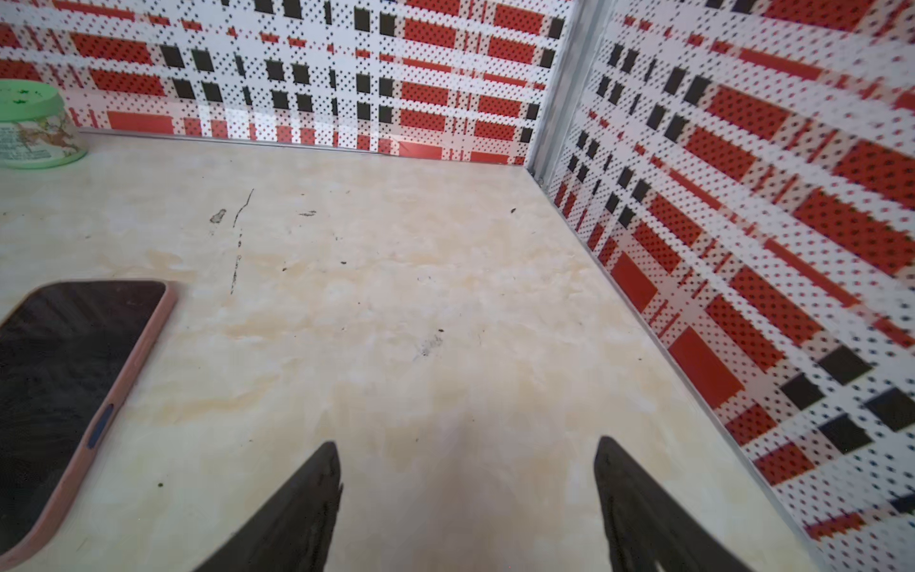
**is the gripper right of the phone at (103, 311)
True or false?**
true

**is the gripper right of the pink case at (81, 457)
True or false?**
true

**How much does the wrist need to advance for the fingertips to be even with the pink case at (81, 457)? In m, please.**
0.041 m

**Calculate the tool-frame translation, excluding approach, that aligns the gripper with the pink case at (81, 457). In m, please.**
left: 0.180 m, down: 0.052 m

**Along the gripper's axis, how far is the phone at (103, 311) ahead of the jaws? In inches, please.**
4.7 in

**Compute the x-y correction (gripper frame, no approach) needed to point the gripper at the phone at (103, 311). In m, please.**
left: 0.232 m, down: 0.023 m

